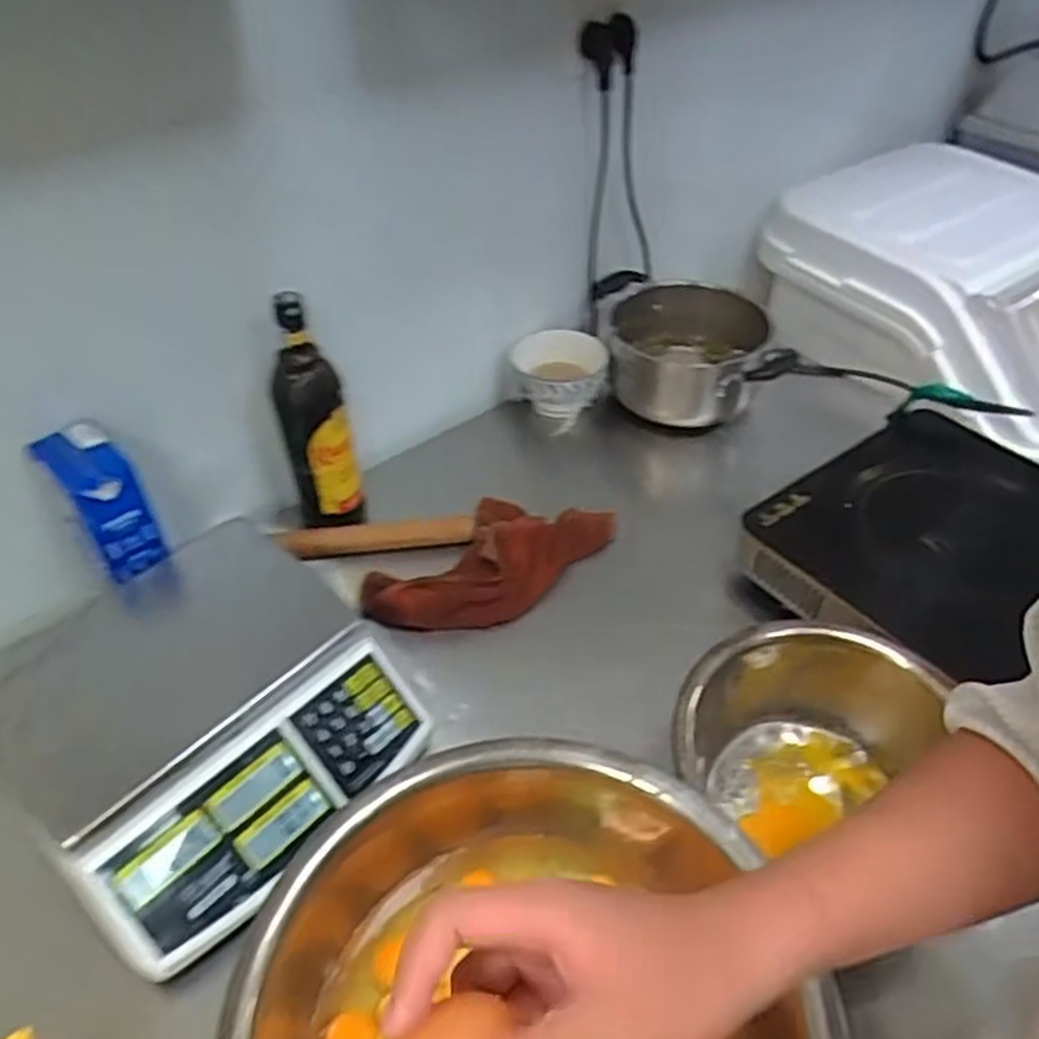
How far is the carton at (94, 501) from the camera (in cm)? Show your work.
Edge pixels: (60, 430), (152, 569)
Real size ≈ 15.8 cm
Size in pixels = √((152 − 60)² + (569 − 430)²) = 167 px
Focal length ≈ 820 px
Distance = focal length × real size / size in pixels = 820 × 15.8 / 167 = 77.6 cm
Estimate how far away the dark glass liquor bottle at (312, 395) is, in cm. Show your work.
Edge pixels: (281, 292), (341, 526)
Real size ≈ 25.7 cm
Size in pixels = √((341 − 281)² + (526 − 292)²) = 242 px
Distance = focal length × real size / size in pixels = 820 × 25.7 / 242 = 87.1 cm
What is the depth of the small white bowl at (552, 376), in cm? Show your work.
Edge pixels: (557, 329), (557, 435)
Real size ≈ 15.3 cm
Size in pixels = 435 − 329 = 106 px
Distance = focal length × real size / size in pixels = 820 × 15.3 / 106 = 118.4 cm
